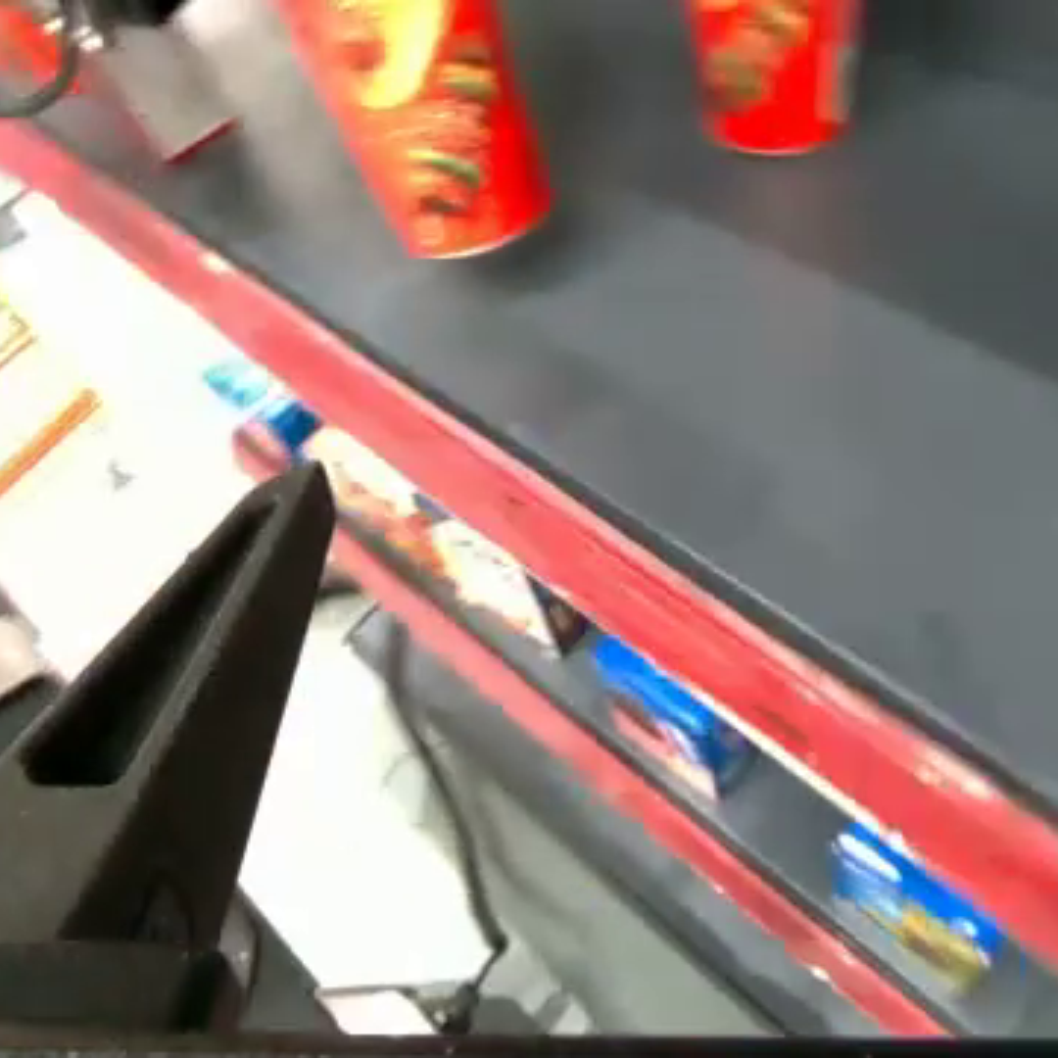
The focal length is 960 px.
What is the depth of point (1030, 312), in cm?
36.6
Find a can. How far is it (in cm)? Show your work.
Position in the image: (777, 45)
Opposite edges: (703, 77), (850, 77)
Size in pixels = 850 - 703 = 147 px
Physical size ≈ 6.4 cm
Depth = focal length · physical size / size in pixels = 960 · 6.4 / 147 = 41.8 cm
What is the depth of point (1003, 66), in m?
0.45
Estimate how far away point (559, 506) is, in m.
0.35
